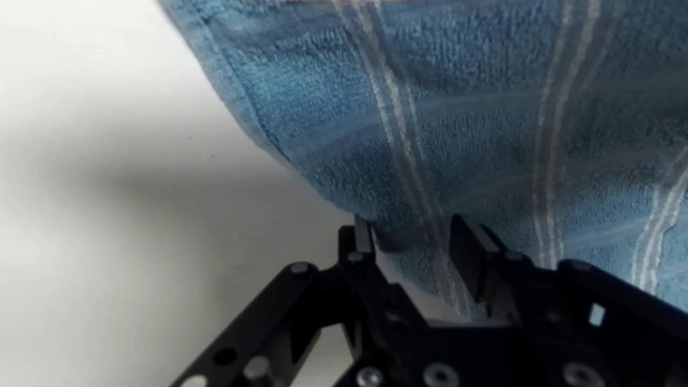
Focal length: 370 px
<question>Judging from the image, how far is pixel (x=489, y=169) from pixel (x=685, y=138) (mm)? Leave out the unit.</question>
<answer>83</answer>
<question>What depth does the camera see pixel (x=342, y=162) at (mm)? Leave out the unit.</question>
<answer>152</answer>
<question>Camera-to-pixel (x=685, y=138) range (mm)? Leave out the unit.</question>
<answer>158</answer>
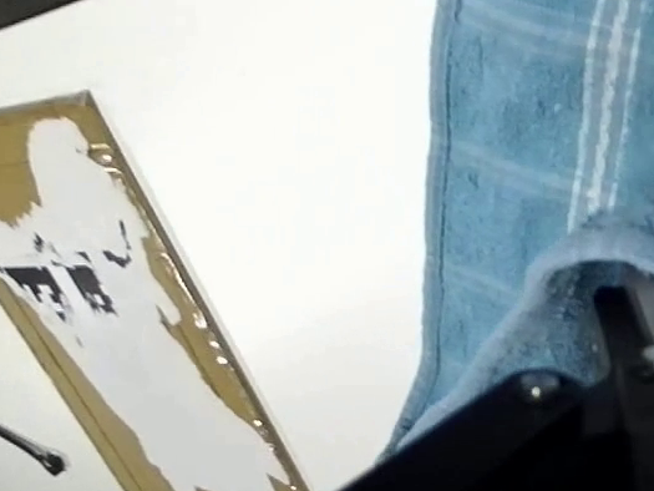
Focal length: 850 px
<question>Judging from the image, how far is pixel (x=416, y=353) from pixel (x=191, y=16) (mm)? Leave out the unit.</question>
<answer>150</answer>
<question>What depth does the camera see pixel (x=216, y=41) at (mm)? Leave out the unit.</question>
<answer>315</answer>
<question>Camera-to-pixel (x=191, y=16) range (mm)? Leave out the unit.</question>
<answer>317</answer>
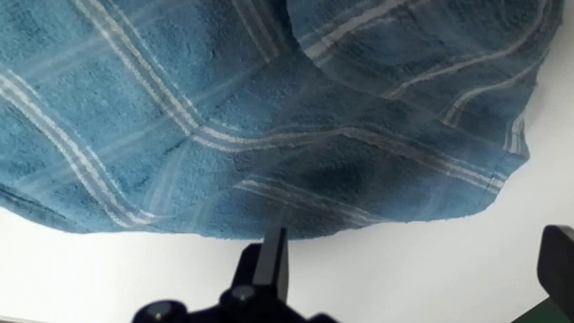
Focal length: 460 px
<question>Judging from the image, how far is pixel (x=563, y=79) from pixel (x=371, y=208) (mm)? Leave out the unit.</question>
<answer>153</answer>
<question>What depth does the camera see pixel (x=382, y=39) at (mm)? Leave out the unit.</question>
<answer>200</answer>
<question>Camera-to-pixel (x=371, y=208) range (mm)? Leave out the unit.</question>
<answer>321</answer>
